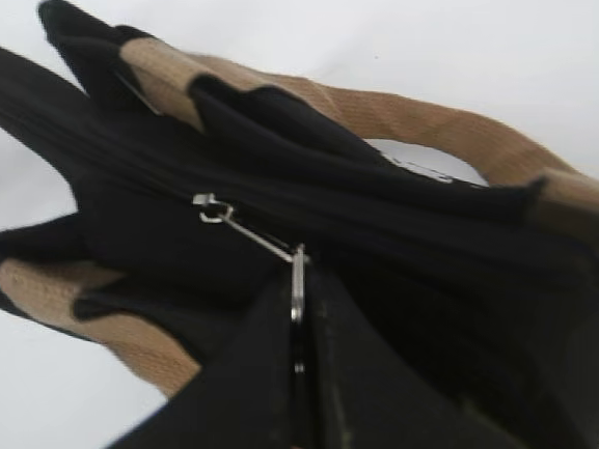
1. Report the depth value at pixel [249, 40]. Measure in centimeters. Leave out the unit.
35.3
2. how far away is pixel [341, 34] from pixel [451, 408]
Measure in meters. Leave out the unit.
0.308
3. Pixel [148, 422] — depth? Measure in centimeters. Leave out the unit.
6.5
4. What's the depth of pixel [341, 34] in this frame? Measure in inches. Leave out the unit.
13.2
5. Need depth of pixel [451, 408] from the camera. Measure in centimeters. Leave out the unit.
6.8
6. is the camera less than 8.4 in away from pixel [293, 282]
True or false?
true
